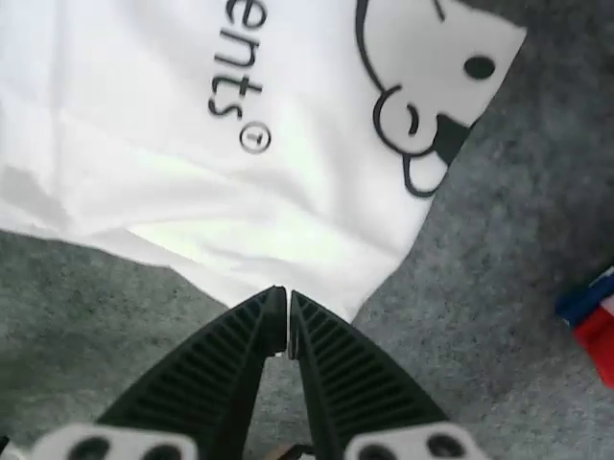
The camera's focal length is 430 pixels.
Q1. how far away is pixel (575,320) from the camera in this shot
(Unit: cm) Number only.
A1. 20.8

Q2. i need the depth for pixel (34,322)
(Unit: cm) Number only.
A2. 23.0

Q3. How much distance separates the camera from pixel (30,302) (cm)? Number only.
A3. 22.4

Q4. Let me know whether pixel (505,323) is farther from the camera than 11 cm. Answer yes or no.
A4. yes

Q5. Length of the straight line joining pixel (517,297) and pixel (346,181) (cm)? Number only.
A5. 10.8

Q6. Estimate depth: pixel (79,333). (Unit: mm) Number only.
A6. 233

